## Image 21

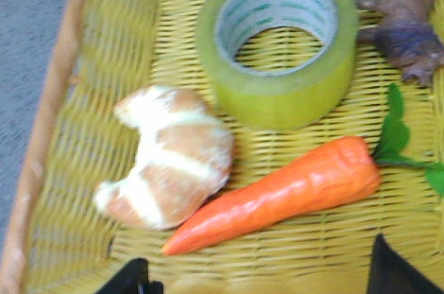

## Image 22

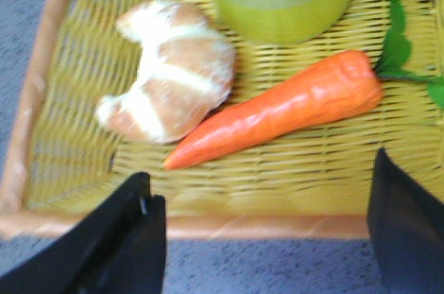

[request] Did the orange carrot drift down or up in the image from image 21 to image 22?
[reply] up
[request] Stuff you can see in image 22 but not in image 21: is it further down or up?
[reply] down
